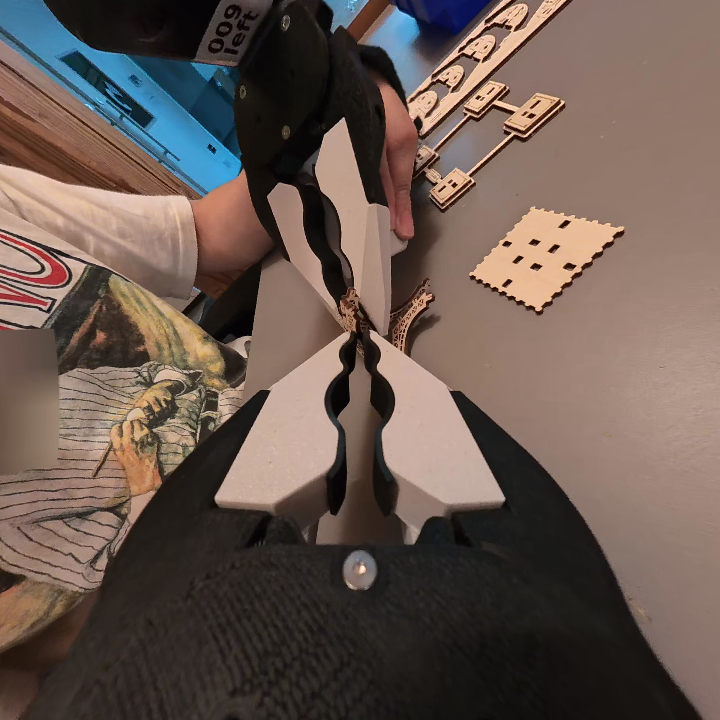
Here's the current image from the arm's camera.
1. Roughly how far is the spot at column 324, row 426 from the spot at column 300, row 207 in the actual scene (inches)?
5.2
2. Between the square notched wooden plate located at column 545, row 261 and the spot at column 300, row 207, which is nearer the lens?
square notched wooden plate located at column 545, row 261
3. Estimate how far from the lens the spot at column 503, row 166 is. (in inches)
7.4
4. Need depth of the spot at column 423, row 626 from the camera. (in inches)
1.7
